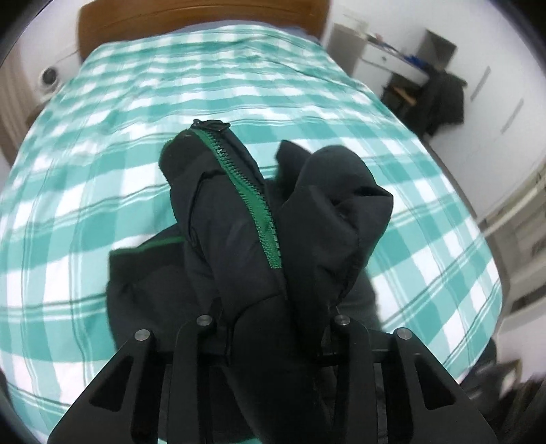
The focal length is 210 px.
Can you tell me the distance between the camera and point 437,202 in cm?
45.8

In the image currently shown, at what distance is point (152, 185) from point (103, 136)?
0.268 meters

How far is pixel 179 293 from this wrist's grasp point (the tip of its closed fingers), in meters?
0.141

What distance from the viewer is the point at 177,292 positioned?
215 millimetres

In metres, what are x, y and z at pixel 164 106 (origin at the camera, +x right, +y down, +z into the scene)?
(-0.302, -0.339, 0.471)

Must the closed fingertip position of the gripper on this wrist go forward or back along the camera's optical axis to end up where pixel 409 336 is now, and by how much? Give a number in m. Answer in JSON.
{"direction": "back", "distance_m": 0.074}

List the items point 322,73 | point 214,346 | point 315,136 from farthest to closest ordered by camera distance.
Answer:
point 322,73 > point 315,136 > point 214,346

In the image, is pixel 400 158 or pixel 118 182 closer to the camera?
pixel 118 182

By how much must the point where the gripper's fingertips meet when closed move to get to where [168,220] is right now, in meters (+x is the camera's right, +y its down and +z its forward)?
(-0.156, -0.043, 0.163)

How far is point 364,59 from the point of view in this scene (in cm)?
114.6

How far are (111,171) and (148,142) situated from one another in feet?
0.354

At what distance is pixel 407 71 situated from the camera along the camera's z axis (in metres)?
1.204

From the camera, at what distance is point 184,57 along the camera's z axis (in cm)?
72.5

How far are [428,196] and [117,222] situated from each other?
71.2 cm

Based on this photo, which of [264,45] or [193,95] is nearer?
[193,95]

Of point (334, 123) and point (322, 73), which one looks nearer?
point (334, 123)

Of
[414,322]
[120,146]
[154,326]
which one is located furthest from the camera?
[120,146]

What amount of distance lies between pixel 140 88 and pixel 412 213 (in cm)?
91.4

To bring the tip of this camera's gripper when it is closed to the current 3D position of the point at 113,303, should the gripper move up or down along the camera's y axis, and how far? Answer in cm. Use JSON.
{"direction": "down", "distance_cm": 6.2}

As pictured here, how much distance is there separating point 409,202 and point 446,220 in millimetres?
147

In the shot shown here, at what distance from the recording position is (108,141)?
1.179 ft

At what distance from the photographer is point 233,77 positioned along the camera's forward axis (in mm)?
653

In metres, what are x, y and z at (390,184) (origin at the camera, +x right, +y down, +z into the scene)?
(0.293, -0.101, 0.451)

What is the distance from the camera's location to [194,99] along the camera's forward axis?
1.681 ft

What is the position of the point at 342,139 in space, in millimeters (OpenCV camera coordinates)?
(191, -229, 507)

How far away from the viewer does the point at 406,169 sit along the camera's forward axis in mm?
500

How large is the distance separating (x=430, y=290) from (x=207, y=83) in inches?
34.75
